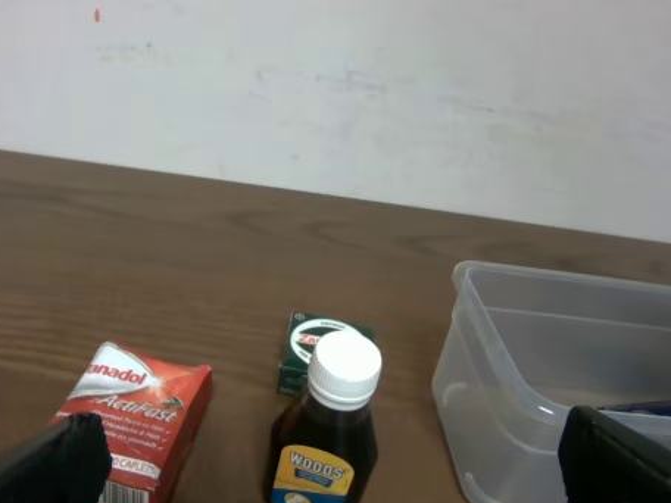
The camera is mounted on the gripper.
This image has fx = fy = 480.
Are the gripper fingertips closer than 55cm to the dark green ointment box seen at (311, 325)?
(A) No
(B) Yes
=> B
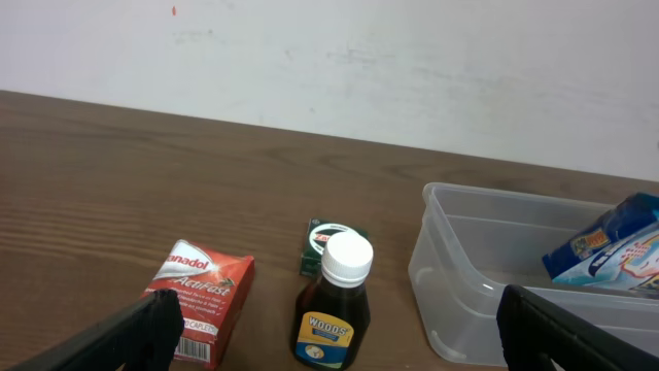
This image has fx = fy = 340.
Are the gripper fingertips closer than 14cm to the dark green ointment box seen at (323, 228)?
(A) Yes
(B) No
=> B
